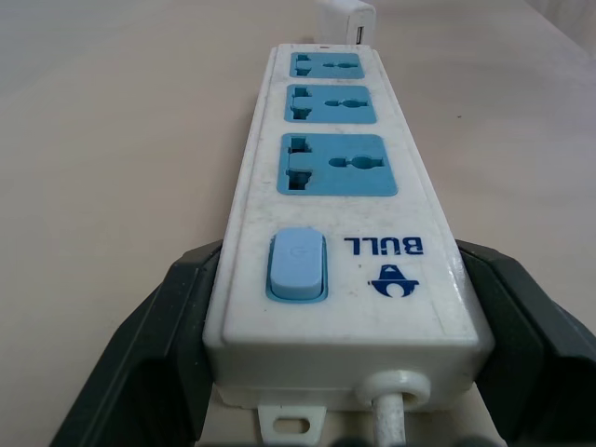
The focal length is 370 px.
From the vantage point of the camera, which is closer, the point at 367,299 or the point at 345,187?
the point at 367,299

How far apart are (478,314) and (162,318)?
2.33 inches

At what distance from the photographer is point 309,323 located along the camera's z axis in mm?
69

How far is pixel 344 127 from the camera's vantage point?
0.408ft

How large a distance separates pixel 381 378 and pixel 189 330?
38 millimetres

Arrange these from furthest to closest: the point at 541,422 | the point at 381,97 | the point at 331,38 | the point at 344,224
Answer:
the point at 331,38
the point at 381,97
the point at 344,224
the point at 541,422

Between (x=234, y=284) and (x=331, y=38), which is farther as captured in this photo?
(x=331, y=38)

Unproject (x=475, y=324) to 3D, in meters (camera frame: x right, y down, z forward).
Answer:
(0.034, 0.019, 0.069)

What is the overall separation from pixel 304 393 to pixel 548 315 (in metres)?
0.05

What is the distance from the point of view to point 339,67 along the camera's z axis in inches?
6.66

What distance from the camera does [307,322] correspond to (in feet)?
0.23

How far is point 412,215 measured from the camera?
91 mm

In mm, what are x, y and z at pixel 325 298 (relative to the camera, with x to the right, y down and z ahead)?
(6, 15, 73)

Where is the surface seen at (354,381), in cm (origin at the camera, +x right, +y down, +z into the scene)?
(1.2, 3.2, 7.5)

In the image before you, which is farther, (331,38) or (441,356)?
(331,38)

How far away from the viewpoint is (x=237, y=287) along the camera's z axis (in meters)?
0.07

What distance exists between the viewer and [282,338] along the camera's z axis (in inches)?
2.64

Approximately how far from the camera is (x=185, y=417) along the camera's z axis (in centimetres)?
6.4

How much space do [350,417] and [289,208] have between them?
0.05m

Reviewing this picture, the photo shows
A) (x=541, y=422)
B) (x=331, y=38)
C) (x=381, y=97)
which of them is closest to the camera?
(x=541, y=422)

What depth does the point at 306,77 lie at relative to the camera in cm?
15.7

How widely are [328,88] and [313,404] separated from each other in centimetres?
11.6

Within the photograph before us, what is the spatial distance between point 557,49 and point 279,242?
0.980 ft
